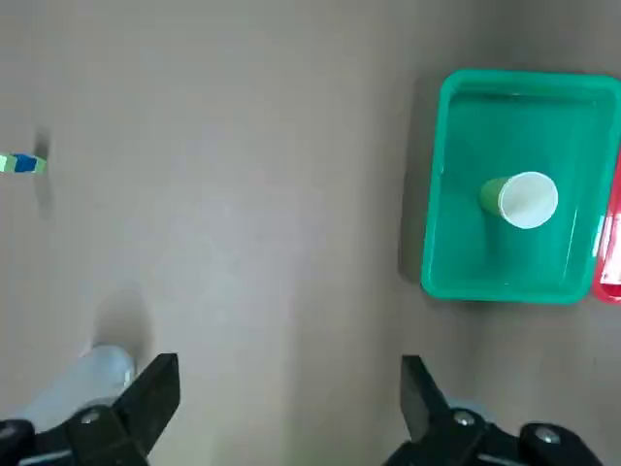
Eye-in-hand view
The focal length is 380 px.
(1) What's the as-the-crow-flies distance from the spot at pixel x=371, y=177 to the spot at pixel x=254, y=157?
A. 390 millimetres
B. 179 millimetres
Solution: B. 179 millimetres
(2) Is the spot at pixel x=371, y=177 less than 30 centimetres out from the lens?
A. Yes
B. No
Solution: B. No
